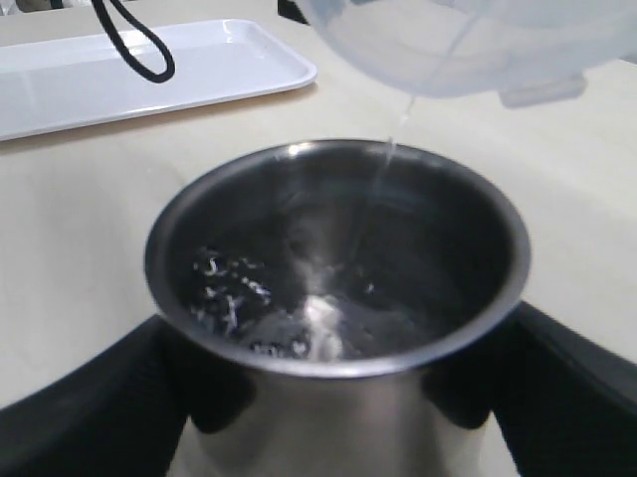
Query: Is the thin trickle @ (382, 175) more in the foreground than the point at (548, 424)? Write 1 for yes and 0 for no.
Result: 0
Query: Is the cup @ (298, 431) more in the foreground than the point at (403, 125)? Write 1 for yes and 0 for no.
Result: 1
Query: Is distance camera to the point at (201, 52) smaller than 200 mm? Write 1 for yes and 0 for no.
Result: 0
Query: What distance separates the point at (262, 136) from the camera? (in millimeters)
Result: Roughly 315 mm.
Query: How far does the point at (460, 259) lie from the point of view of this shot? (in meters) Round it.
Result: I'd say 0.12 m.
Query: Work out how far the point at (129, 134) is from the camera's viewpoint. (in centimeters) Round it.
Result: The camera is 32 cm from the point at (129, 134).
